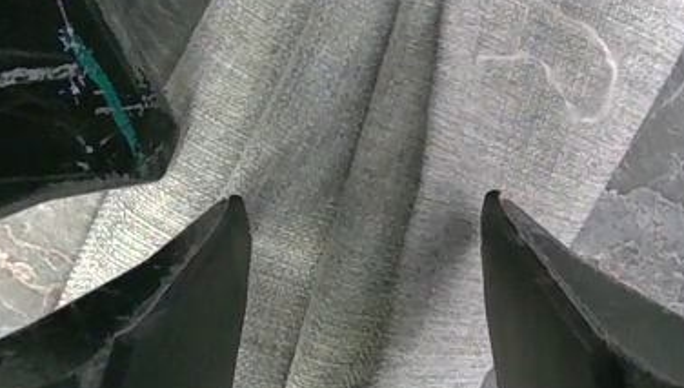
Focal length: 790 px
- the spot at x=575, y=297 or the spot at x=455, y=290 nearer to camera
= spot at x=575, y=297
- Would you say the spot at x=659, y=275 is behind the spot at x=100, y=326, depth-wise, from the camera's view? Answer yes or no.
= Yes.
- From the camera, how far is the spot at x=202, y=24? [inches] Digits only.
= 6
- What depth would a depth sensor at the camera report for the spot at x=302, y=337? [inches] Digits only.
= 6
